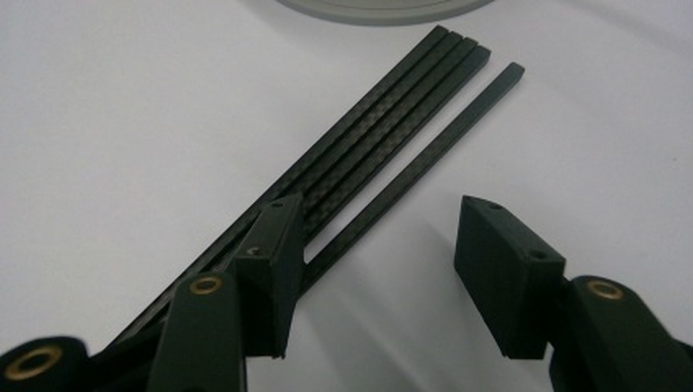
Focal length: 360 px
Estimate the true distance between point (93, 294) and the separate single rod @ (442, 147). (Unit: metres) Roughly is fine. -> 0.12 m.
please estimate depth for the separate single rod @ (442, 147)
(Unit: metres) Roughly is fine. -> 0.12 m.
What's the depth of point (174, 54) in this frame in metres? Roughly is fine. -> 0.15 m.
distance camera point (314, 366)
(Unit: metres) Roughly is fine. -> 0.10 m.
Distance of point (594, 270) from the lens in metres? Roughly is fine. -> 0.11 m.
